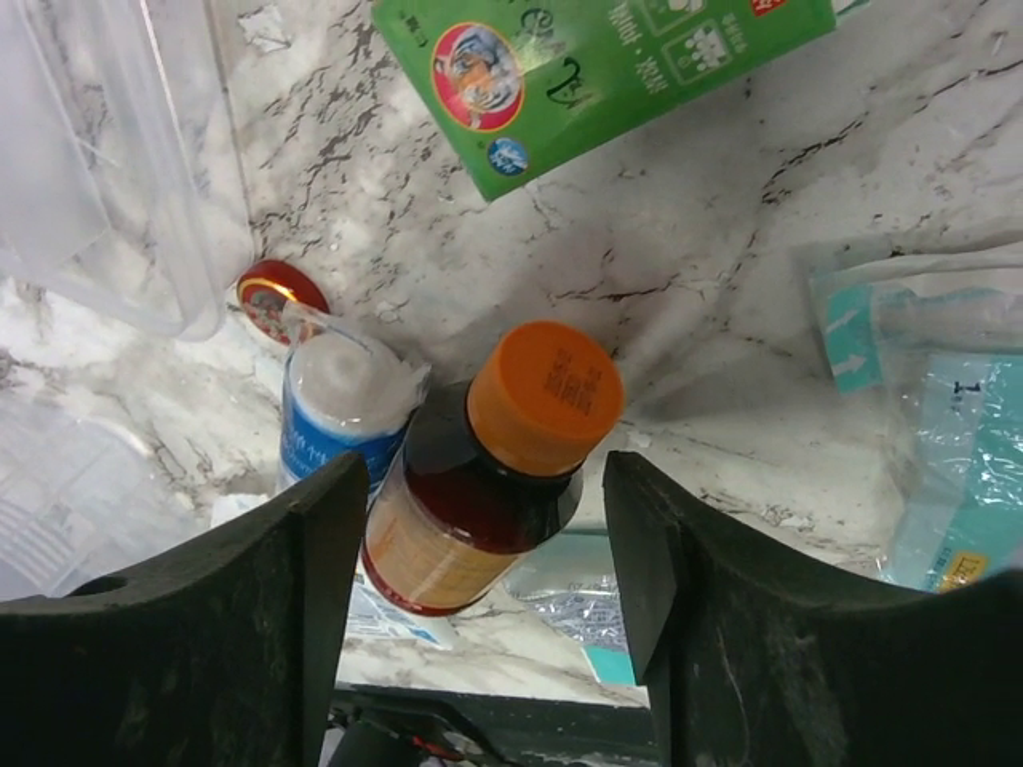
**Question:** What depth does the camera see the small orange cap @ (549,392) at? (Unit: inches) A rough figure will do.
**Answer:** The camera is 5in from the small orange cap @ (549,392).

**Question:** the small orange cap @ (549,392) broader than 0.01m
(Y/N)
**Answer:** Y

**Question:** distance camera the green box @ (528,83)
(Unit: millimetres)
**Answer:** About 88mm from the camera.

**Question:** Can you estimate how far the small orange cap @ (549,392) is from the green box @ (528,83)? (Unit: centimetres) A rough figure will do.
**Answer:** Best guess: 5cm.

